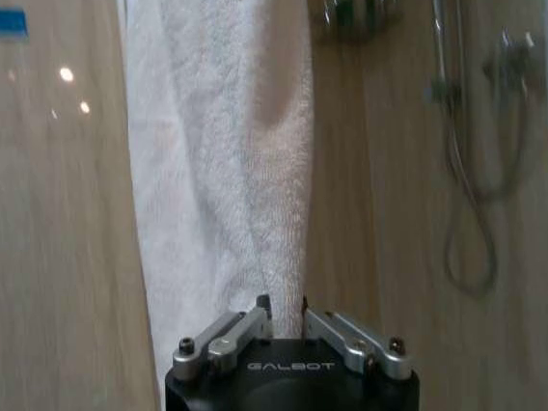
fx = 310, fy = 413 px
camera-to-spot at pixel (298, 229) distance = 18.3 centimetres
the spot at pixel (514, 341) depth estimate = 79.7 centimetres
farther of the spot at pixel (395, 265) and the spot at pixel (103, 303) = the spot at pixel (395, 265)
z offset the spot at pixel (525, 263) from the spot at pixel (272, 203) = 58.2 centimetres
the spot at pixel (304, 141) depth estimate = 19.1 centimetres
